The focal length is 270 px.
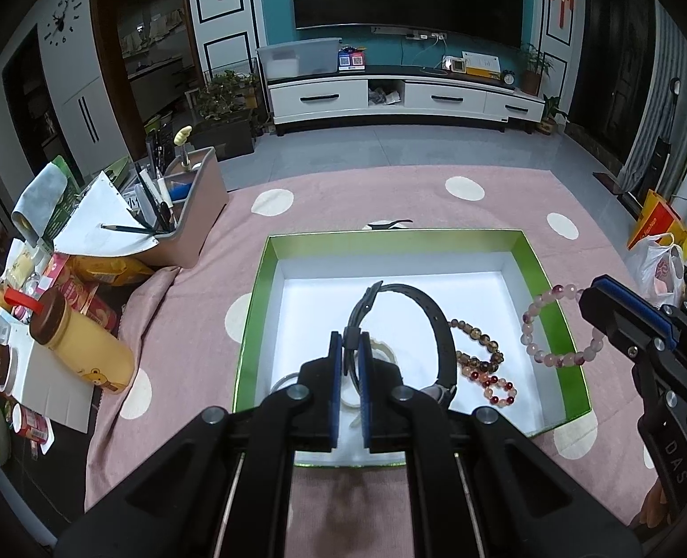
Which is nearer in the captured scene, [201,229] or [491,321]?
[491,321]

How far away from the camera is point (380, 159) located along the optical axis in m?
1.322

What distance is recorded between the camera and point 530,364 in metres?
0.229

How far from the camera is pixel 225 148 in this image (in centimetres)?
140.5

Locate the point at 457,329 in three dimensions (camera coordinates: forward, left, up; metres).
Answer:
(0.265, -0.119, -0.053)

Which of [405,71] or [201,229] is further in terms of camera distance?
[405,71]

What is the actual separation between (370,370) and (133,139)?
275.4 centimetres

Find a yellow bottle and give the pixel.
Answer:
(85,343)

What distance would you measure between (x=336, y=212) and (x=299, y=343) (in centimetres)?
20.6

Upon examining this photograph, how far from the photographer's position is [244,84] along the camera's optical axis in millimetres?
1344

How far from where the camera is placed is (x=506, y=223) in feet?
1.188

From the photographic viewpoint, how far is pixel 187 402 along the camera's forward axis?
230mm

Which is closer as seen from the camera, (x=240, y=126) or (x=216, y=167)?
(x=216, y=167)

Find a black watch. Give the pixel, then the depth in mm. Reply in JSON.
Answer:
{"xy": [439, 325], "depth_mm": 131}

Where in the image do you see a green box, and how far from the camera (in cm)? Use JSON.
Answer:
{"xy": [533, 259], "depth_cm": 23.1}

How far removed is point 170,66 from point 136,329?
363.9 centimetres

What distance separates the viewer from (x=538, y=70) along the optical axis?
127.0cm

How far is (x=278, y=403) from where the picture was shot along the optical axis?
7.4cm

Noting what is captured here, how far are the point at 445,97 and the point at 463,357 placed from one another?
179.8cm

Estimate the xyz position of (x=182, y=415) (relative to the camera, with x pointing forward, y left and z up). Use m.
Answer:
(0.221, 0.166, -0.143)
